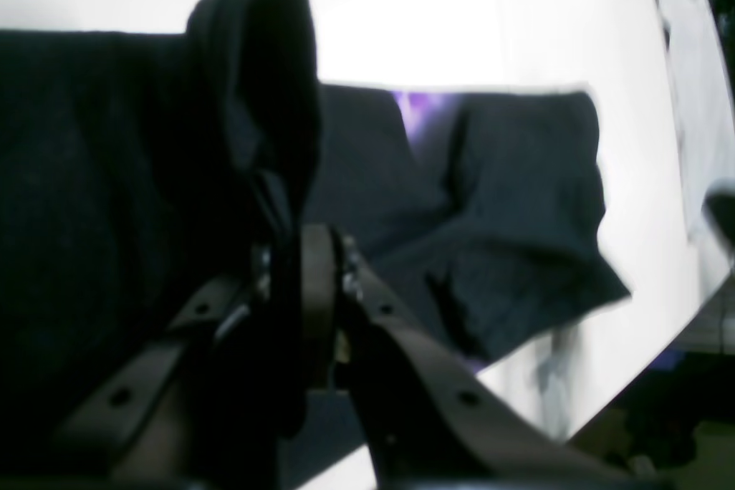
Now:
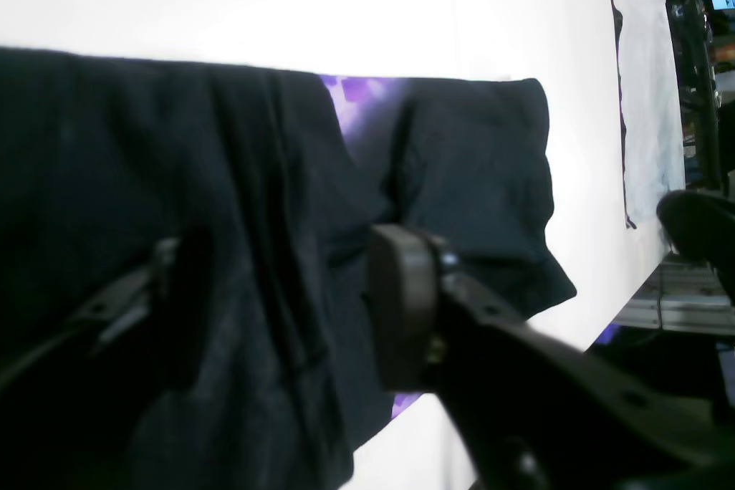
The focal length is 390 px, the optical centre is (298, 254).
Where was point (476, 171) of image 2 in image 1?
[528, 172]
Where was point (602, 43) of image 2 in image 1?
[651, 54]
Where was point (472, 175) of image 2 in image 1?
[524, 175]
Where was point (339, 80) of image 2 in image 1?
[405, 92]
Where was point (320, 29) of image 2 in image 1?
[388, 50]
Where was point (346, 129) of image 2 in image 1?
[410, 131]
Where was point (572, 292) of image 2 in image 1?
[624, 292]
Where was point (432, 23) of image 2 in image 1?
[483, 42]
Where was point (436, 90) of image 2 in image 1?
[488, 100]
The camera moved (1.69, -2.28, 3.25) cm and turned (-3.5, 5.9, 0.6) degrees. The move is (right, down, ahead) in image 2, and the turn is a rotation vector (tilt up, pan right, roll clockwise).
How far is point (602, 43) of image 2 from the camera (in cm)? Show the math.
Same point in image 1: (651, 54)
Lens distortion: too large to triangulate
Depth by eye ≈ 47.1 cm
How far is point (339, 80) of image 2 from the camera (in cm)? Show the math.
Same point in image 1: (405, 92)
Lens distortion: small
Without the rotation = (405, 92) rotated by (3.5, -5.9, -0.6) degrees = (363, 66)
Disparity in x = 363 − 339 = 24 px
Pixels from centre = 363 − 298 = 65 px
Depth = (focal length × move right − pixels from centre × move ahead) ÷ disparity = (390 × 1.69 − 65 × 3.25) ÷ 24 = (659.1 − 211.25) ÷ 24 = 447.85 ÷ 24 = 18.7 cm
